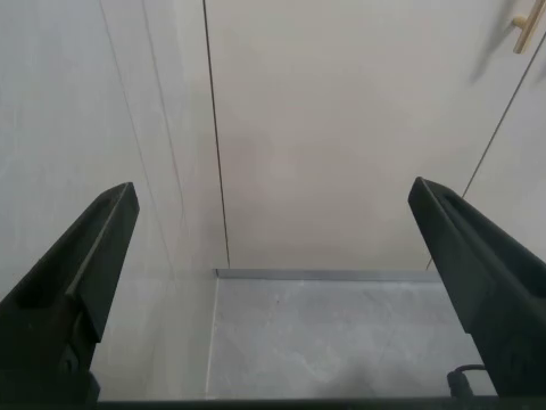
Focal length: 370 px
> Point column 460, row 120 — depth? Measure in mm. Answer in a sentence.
From the lens, point column 460, row 120 is about 577 millimeters away.
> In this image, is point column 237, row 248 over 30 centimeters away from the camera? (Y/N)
Y
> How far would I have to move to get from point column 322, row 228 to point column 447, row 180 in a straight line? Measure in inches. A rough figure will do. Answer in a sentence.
A straight line from point column 322, row 228 to point column 447, row 180 would be 9 inches long.
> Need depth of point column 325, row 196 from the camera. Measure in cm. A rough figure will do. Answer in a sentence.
Looking through the camera, point column 325, row 196 is about 68 centimeters away.
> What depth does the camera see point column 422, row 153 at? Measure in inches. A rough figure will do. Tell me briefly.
Point column 422, row 153 is at a depth of 24 inches.
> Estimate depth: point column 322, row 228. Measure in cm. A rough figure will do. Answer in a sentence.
From where the picture was taken, point column 322, row 228 is about 73 centimeters away.
